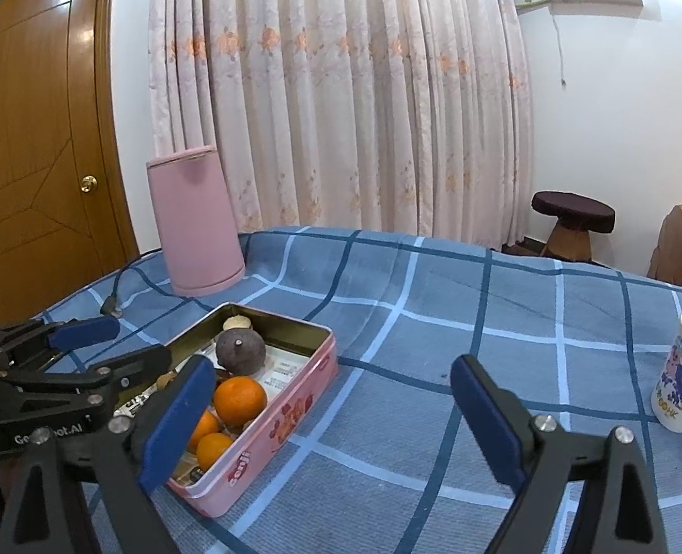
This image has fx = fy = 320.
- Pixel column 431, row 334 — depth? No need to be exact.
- 35 centimeters
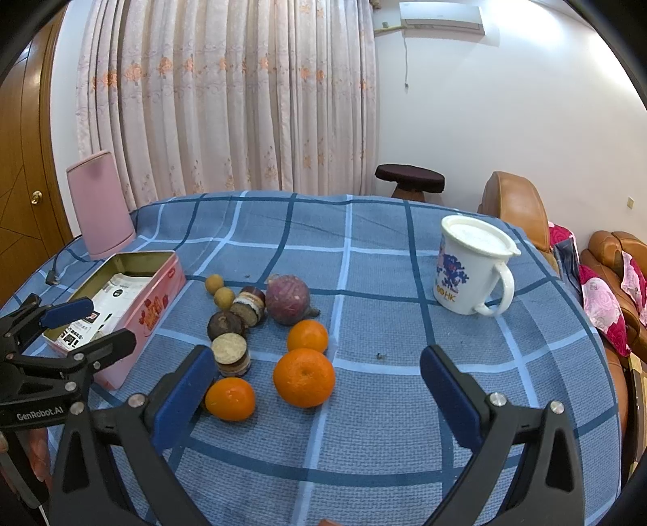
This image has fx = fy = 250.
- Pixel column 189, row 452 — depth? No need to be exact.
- 14 centimeters
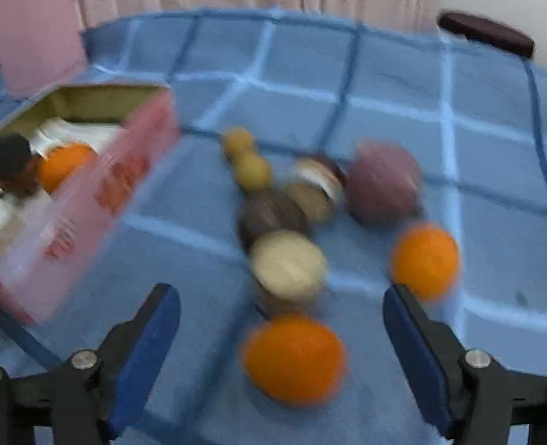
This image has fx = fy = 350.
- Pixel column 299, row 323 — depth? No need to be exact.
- 13 centimeters
